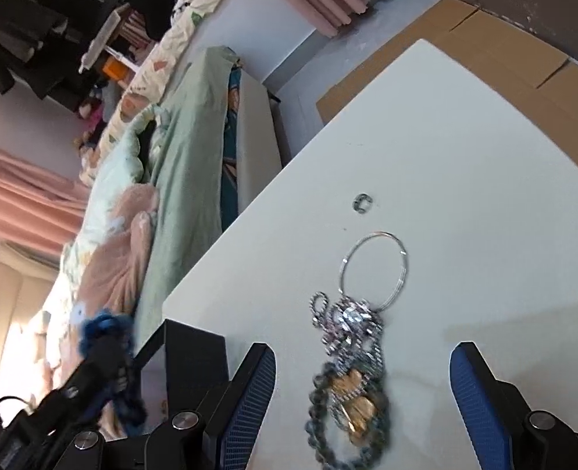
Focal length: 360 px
Estimate the distance from the camera to the spot at <522, 385>. Answer in millimetres. Answer in a sentence.
I'd estimate 111 mm.
Find the depth of the spot at <469, 360>. Answer in millimetres. Answer in a sentence.
The depth is 89 mm.
What's the z-distance of the spot at <341, 173> from the camera? Answer in millimetres. Tell me briefly.
Roughly 266 mm.
The spot at <514, 29>: more than 600 mm from the lens or not? (Y/N)
Y
More than 70 mm between the camera and the spot at <482, 198>? (Y/N)
Y
